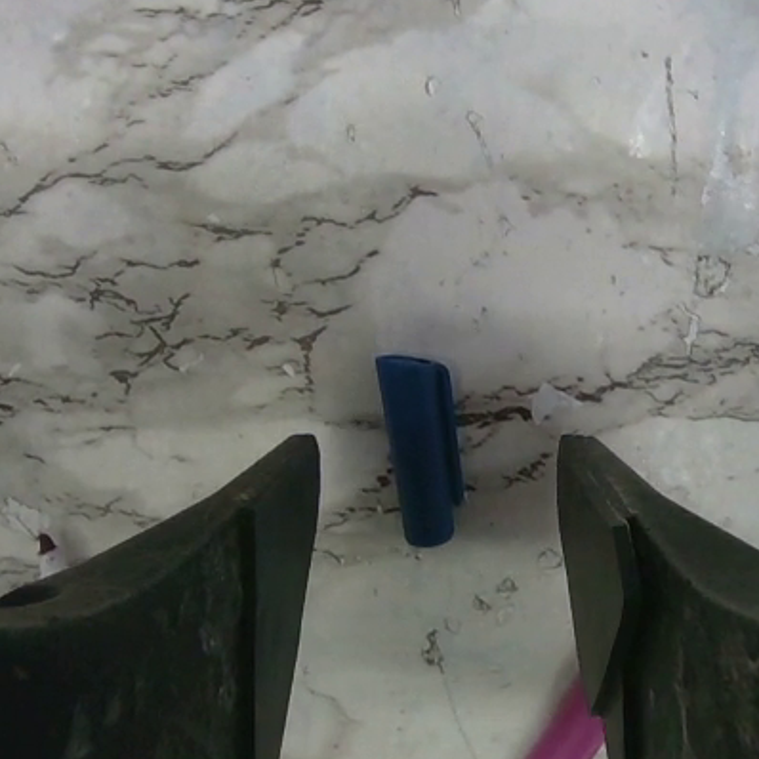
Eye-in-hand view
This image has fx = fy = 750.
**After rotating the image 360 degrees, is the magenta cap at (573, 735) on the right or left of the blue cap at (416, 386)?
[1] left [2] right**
[2]

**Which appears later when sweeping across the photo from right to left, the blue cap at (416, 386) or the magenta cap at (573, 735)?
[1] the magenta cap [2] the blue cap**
[2]

